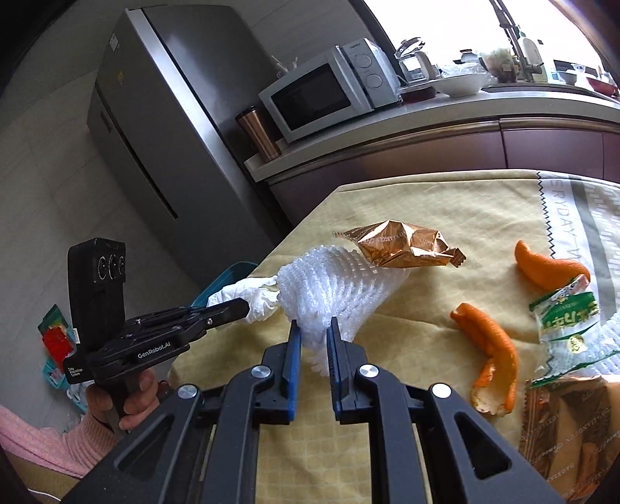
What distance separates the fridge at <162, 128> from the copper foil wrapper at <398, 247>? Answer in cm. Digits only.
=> 89.9
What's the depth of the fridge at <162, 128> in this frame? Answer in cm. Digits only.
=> 61.5
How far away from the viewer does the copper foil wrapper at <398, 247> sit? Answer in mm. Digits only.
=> 139
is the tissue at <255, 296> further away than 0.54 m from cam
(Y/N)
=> N
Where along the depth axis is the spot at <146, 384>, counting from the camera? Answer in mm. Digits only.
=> 146
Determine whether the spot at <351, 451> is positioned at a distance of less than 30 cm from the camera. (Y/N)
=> Y
